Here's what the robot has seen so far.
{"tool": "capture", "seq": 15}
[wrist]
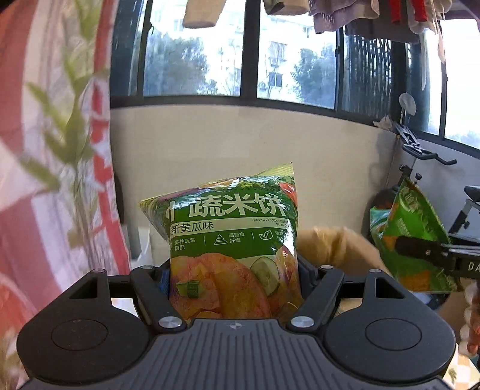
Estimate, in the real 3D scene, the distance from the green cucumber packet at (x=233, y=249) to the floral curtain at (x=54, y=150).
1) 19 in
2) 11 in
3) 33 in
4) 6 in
1
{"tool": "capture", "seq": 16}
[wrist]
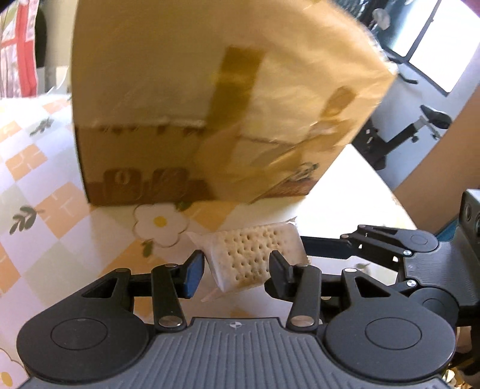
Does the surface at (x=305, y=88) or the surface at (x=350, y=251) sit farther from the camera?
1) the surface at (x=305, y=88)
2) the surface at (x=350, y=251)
2
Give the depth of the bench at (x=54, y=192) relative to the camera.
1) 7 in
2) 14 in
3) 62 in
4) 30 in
1
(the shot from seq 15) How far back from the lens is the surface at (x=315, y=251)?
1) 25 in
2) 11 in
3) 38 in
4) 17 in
4
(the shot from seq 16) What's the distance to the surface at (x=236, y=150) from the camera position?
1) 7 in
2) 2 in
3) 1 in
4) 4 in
1
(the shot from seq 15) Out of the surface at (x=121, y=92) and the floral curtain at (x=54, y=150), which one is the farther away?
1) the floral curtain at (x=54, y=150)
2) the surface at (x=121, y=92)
2
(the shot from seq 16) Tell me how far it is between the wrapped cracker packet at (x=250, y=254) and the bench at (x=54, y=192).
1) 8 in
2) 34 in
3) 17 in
1
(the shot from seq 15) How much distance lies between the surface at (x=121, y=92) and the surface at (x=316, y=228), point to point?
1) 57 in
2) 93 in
1
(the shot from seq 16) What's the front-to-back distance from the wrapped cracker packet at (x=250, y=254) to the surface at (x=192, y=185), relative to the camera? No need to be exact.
2 in
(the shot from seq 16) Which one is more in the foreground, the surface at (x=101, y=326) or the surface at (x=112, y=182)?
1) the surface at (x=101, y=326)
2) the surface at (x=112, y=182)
1
